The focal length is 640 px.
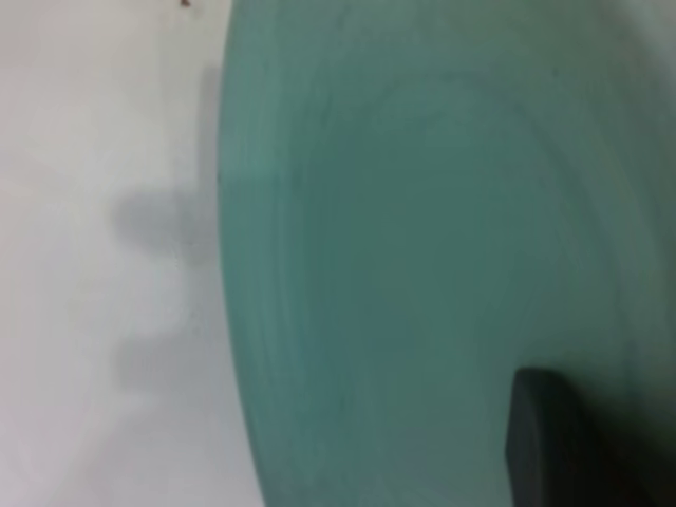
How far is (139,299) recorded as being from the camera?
316mm

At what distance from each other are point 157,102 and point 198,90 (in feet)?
0.067

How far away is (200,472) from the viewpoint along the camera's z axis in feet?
1.092

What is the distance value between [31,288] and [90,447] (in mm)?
82

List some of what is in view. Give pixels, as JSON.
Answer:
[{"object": "green plate", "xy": [421, 264]}]

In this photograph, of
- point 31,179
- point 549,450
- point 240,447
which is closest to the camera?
point 549,450

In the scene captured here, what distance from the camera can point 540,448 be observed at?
9.7cm

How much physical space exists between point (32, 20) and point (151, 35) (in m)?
0.052

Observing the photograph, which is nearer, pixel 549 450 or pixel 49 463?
pixel 549 450

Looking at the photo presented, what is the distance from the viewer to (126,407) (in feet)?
1.043

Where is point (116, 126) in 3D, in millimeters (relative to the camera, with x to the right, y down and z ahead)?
(-102, -63, 306)

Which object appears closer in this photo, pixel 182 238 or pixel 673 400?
pixel 673 400

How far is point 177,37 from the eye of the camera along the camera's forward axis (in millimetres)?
312

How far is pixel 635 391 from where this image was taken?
118mm

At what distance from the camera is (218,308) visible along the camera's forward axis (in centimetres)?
32.9

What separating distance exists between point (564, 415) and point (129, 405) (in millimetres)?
258

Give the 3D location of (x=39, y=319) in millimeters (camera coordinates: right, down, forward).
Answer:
(-136, 28, 302)

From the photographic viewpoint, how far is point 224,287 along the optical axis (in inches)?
12.85
